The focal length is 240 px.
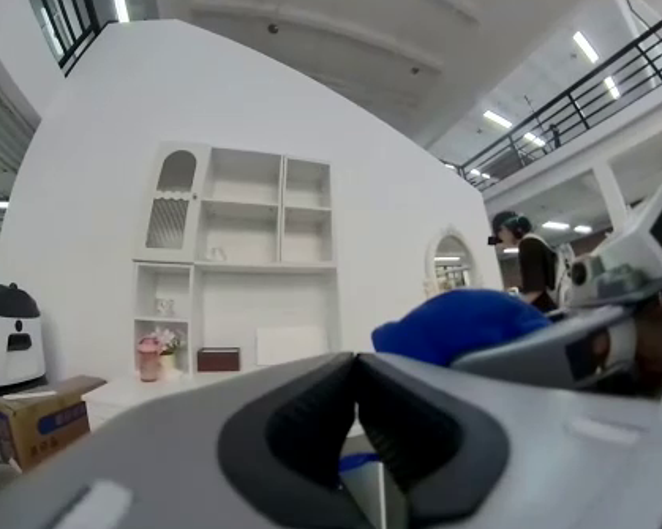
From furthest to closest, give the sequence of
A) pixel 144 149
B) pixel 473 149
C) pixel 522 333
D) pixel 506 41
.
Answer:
pixel 473 149 > pixel 506 41 > pixel 144 149 > pixel 522 333

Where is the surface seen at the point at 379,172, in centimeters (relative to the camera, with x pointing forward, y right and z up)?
(178.8, 39.1, 73.8)

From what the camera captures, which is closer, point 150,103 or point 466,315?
point 466,315

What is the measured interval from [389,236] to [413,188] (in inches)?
21.05

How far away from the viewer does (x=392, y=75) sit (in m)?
4.207

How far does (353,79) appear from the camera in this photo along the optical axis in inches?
171.69

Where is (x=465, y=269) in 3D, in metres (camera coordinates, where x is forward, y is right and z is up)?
(1.854, 1.144, -0.060)

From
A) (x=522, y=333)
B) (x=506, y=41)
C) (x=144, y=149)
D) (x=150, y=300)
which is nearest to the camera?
(x=522, y=333)

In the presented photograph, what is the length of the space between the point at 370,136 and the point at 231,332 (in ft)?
5.972

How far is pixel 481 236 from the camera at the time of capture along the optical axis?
2.023 meters

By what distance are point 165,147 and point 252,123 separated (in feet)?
2.261

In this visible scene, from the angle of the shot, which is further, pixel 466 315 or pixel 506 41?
pixel 506 41

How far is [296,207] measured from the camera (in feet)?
4.148

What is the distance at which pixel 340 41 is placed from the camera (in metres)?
3.546

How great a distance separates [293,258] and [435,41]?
5.377 metres

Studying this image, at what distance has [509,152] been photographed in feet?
12.129

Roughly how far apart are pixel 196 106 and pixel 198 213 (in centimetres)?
103.3

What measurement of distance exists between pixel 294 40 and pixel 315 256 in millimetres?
4840

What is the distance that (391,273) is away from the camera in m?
1.642

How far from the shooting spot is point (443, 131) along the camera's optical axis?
481.0cm

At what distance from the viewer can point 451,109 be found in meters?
4.494

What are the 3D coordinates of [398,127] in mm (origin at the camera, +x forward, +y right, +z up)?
(5392, 1747, 3579)

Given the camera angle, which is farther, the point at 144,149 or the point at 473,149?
the point at 473,149
